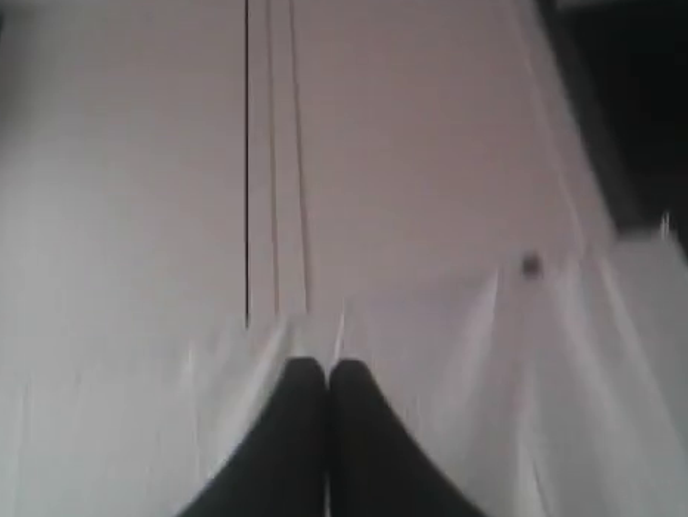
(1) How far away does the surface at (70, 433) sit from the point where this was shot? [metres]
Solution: From the lens, the surface at (70, 433) is about 1.13 m away.
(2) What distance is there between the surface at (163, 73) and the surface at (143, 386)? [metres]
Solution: The segment joining the surface at (163, 73) and the surface at (143, 386) has a length of 0.75 m.
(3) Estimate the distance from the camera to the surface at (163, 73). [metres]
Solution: Measured from the camera, the surface at (163, 73) is 1.58 m away.
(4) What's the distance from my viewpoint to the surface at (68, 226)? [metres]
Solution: Judging by eye, the surface at (68, 226) is 1.39 m from the camera.
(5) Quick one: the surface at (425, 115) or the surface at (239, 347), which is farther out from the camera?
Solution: Out of the surface at (239, 347) and the surface at (425, 115), the one further from the camera is the surface at (425, 115).
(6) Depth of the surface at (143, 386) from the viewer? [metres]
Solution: The z-distance from the camera to the surface at (143, 386) is 1.15 m.
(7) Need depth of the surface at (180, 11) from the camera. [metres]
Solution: Relative to the camera, the surface at (180, 11) sits at a depth of 1.68 m.
